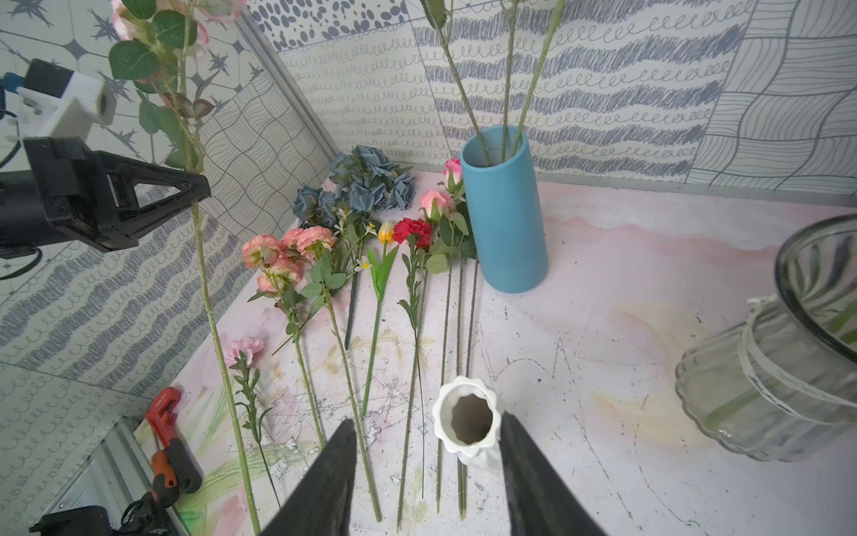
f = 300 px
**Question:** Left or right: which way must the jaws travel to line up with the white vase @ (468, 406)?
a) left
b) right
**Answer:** b

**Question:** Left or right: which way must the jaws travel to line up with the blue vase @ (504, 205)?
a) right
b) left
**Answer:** a

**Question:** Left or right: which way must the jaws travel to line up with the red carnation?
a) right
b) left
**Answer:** b

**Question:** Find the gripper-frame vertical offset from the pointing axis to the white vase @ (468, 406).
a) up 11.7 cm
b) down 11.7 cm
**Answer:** b

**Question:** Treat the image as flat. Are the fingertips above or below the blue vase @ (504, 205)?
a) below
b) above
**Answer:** a

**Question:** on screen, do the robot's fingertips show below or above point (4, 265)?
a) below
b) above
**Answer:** a

